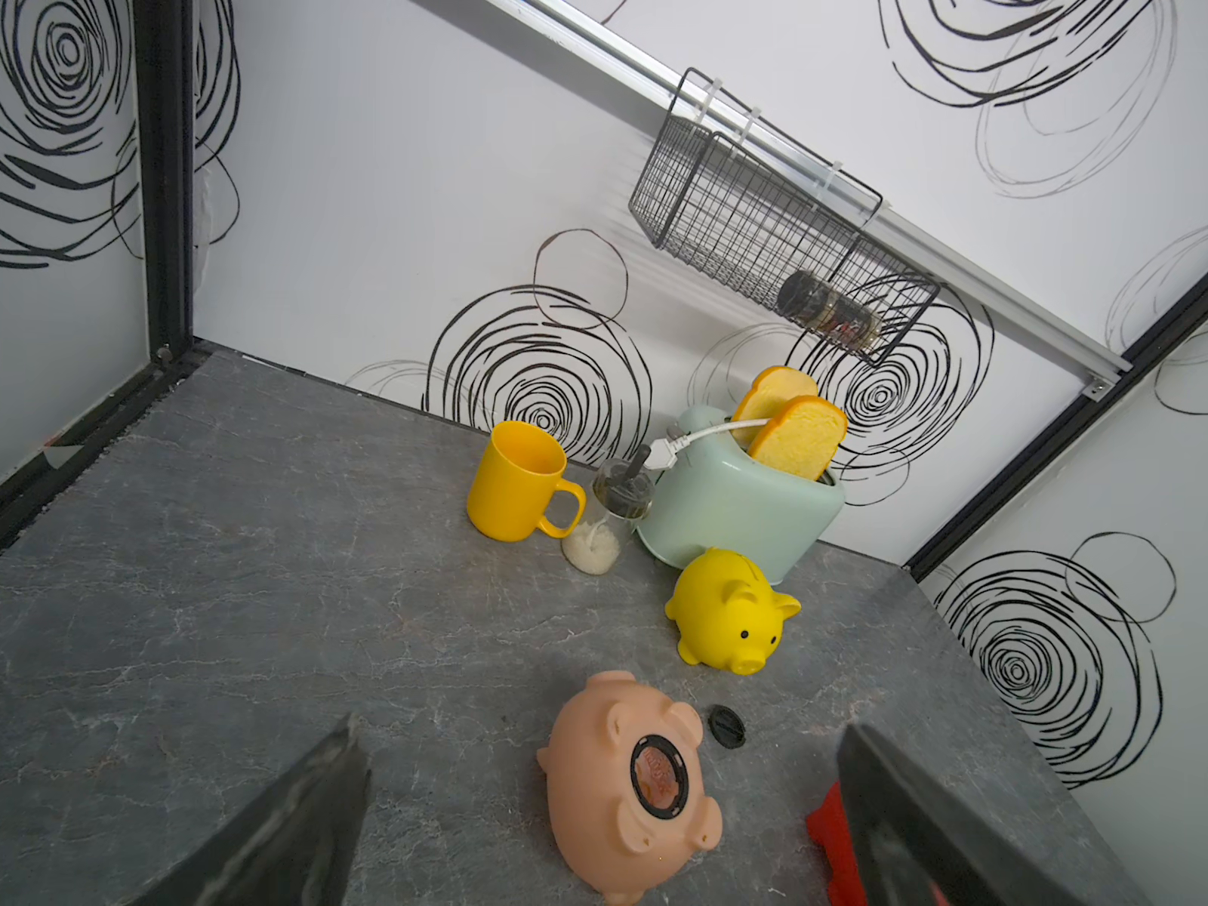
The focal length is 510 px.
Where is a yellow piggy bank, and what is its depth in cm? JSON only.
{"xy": [727, 611], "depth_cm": 48.4}
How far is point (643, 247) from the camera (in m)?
0.61
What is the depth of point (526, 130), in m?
0.54
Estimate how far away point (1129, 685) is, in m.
0.67
